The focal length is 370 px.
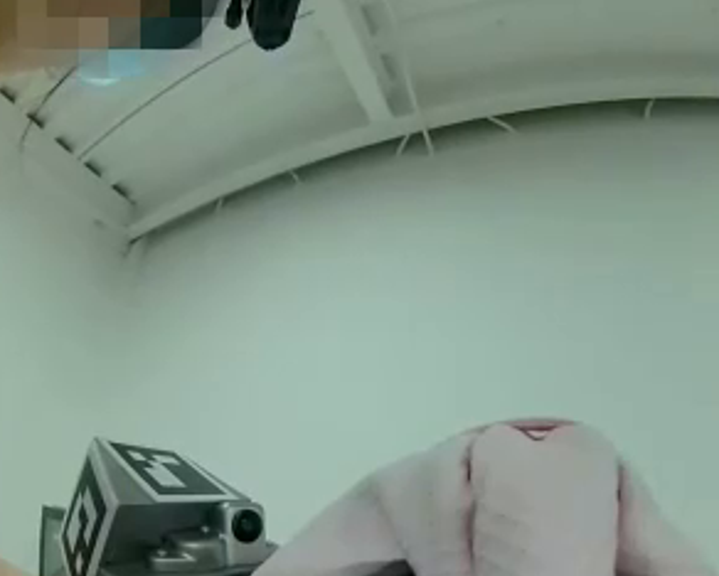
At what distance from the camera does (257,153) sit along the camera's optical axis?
7.192 ft

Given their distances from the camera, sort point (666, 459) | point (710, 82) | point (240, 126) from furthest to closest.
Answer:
point (240, 126) → point (710, 82) → point (666, 459)

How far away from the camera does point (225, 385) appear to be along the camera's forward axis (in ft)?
5.45

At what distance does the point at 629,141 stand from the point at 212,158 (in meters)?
2.13

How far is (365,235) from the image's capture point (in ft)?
5.54

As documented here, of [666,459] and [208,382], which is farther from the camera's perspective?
[208,382]

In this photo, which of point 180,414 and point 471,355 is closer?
point 471,355

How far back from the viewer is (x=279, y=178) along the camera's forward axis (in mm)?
2229

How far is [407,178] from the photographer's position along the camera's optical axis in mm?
1750

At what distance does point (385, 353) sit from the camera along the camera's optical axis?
1.35 metres

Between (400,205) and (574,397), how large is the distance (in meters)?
1.10

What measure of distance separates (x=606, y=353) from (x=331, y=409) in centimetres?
97.9

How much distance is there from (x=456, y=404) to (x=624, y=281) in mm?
713

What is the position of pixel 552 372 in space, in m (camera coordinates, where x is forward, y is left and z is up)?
(1.021, -0.585, -0.249)

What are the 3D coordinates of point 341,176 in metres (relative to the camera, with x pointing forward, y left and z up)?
(1.977, 0.105, 0.559)

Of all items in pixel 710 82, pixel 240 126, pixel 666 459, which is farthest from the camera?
pixel 240 126

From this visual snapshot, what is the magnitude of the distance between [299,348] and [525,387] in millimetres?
908

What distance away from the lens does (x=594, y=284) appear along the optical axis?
43.09 inches

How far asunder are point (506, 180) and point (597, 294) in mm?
648

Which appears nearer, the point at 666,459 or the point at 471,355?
the point at 666,459

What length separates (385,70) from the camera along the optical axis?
1.69m

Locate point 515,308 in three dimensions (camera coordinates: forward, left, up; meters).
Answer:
(1.191, -0.517, -0.057)

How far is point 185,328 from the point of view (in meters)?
1.99
